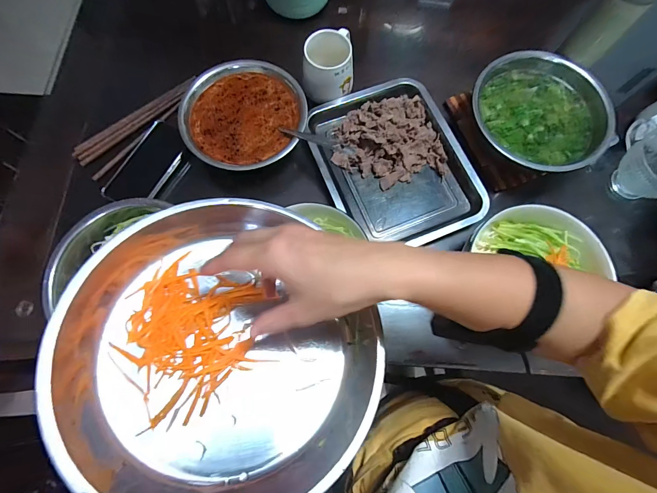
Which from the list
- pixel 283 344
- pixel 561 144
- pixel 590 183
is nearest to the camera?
pixel 283 344

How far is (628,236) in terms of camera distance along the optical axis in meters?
0.603

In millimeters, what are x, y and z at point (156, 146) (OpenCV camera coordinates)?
(-307, -179, 586)

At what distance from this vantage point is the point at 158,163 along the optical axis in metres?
0.592

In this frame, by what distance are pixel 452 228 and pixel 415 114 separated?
0.727 feet

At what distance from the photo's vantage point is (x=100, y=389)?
280mm

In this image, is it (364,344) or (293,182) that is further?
(293,182)

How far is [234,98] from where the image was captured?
56.6 centimetres

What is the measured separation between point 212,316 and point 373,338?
161 millimetres

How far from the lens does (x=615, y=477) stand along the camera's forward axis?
19.5cm

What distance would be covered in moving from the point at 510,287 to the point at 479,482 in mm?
180

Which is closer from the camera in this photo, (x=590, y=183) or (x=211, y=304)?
(x=211, y=304)

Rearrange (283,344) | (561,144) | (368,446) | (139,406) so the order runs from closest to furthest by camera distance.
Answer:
1. (139,406)
2. (283,344)
3. (368,446)
4. (561,144)

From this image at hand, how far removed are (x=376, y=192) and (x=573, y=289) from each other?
14.26 inches

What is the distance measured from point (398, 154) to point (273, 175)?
0.831 ft

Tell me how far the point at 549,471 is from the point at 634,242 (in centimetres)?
57.3

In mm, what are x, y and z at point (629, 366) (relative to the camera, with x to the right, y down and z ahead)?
(195, 78, 213)

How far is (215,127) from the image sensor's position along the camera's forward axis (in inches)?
21.68

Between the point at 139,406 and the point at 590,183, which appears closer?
the point at 139,406

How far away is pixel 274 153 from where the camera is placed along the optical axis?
1.753ft

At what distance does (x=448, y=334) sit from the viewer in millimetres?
319

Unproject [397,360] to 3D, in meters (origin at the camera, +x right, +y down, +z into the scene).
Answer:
(0.111, 0.185, 0.532)

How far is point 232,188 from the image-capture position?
25.58 inches
